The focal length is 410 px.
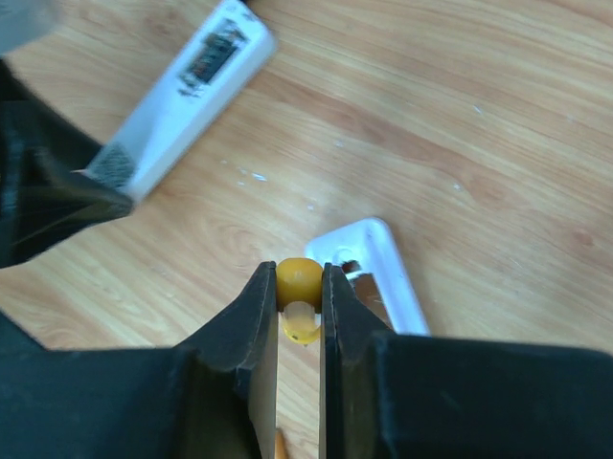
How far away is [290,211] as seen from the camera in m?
0.250

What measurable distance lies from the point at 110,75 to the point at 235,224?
146 mm

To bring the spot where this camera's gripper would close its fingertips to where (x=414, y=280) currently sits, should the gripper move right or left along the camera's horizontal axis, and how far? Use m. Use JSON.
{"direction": "right", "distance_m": 0.069}

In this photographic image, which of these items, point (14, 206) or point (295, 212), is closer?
point (14, 206)

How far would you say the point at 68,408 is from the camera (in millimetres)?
32

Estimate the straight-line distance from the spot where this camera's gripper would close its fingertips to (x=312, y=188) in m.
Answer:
0.105

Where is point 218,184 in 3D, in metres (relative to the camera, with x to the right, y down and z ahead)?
(-0.057, -0.030, 0.266)

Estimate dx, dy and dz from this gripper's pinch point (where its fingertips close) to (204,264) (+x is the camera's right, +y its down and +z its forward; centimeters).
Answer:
(-5.9, 0.6, 12.5)

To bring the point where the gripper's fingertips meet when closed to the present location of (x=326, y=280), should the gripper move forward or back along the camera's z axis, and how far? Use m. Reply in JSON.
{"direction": "back", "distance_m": 0.025}

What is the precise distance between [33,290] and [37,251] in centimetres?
14.2

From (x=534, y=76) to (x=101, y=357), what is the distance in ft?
0.747

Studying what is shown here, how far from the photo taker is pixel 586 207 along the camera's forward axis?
0.198 m

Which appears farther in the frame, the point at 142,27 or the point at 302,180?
the point at 142,27

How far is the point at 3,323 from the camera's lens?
347 mm

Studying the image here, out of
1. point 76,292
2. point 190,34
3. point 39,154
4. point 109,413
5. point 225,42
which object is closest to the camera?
point 109,413

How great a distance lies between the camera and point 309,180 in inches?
9.64

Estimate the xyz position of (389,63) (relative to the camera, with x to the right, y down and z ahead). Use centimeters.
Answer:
(4.5, -9.1, 22.4)

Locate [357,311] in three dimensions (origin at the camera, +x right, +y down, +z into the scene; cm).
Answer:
(1.2, 2.0, 9.9)

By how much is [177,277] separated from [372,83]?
0.587 feet

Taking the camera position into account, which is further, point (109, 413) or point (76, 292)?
point (76, 292)

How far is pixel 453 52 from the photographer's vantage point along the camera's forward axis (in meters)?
0.213

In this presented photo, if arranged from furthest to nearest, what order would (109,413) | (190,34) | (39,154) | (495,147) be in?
(190,34)
(495,147)
(39,154)
(109,413)

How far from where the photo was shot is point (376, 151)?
230mm

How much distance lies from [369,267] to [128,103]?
0.671ft

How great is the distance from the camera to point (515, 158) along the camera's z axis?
20.7 centimetres

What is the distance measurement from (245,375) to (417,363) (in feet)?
0.110

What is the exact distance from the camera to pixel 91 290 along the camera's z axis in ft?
1.023
